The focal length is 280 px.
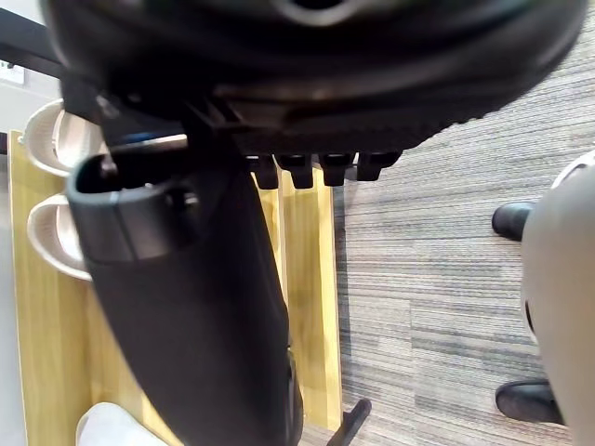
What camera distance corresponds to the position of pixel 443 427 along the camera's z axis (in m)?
0.548

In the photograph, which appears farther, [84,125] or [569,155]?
[569,155]

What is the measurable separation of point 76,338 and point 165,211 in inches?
17.80

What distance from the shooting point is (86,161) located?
53 millimetres

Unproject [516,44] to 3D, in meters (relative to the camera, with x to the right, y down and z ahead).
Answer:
(0.032, -0.027, 0.042)

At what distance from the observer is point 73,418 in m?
0.359

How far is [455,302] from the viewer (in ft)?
1.766

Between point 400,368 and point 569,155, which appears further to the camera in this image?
point 400,368

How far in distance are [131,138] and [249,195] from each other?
0.024 m

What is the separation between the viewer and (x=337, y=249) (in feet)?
2.205

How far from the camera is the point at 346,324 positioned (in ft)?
2.166

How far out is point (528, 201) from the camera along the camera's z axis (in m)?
0.477

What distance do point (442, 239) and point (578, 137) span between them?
26.0 centimetres

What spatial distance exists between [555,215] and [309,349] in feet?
1.560

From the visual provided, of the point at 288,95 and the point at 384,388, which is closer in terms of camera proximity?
the point at 288,95

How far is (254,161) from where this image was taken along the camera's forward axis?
0.335 ft

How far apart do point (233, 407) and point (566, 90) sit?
25.43 inches

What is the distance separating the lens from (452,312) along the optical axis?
541mm

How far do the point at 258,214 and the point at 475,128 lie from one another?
0.586 metres

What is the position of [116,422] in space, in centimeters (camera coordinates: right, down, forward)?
(-21.3, 22.4, 31.4)

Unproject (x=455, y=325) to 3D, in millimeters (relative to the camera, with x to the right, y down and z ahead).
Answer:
(290, 193, 539)

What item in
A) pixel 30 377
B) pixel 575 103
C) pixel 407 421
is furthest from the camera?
pixel 407 421

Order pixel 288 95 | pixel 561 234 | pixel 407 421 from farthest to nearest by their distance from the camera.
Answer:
pixel 407 421
pixel 561 234
pixel 288 95
